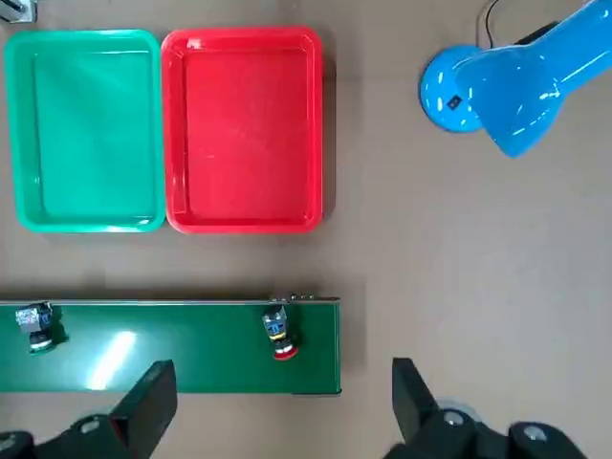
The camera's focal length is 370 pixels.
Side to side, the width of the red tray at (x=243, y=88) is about 258 mm.
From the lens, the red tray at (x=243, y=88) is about 624 mm away.
